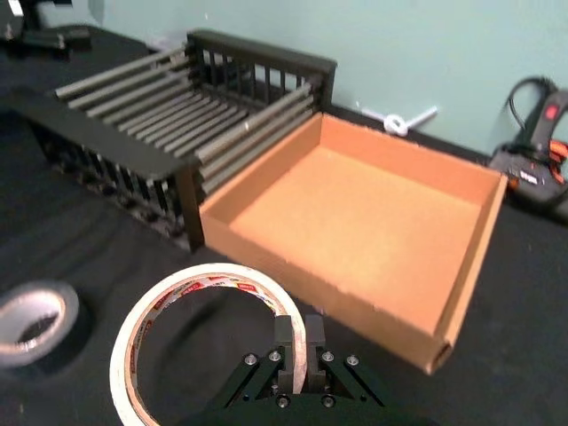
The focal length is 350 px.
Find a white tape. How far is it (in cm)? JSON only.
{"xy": [200, 277], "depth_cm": 19.0}
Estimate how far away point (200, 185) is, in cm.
26.8
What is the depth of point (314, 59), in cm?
38.6
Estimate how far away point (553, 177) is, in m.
0.324
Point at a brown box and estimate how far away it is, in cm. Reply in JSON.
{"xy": [367, 222], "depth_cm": 32.4}
